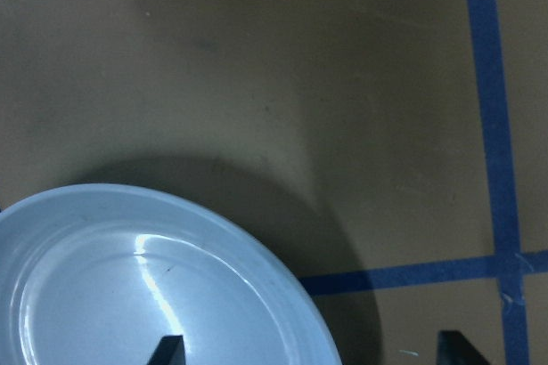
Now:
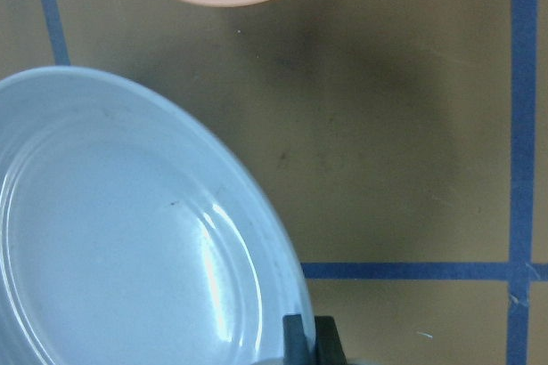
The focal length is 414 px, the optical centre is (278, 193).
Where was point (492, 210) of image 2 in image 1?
[468, 195]
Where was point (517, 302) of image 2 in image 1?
[511, 301]
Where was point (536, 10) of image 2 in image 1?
out of view
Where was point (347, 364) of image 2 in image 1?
on the gripper
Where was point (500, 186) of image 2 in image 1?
[474, 165]
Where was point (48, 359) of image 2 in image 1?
out of view
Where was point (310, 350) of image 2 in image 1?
on the gripper
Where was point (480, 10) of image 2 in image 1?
out of view
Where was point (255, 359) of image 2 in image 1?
out of view
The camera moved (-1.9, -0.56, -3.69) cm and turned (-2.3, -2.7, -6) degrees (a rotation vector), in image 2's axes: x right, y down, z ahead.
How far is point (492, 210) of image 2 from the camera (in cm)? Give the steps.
In image 1: (468, 195)
Lens distortion: small
With the camera's turn undone = (468, 195) rotated by (2.3, 2.7, 6) degrees = (492, 200)
Disparity in y = 200 - 210 = -10 px
Pixels from centre = 200 - 193 = 7 px
Depth = (focal length × move down - pixels from centre × move ahead) / disparity = (414 × (-0.56) - 7 × (-3.69)) / (-10) = (-231.84 - (-25.83)) / (-10) = -206.01 / (-10) = 20.6 cm
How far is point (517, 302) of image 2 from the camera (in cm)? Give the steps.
In image 1: (511, 301)
Lens distortion: small
With the camera's turn undone = (511, 301) rotated by (2.3, 2.7, 6) degrees = (523, 311)
Disparity in y = 311 - 302 = 9 px, too small to triangulate
Estimated depth ≈ 21.2 cm
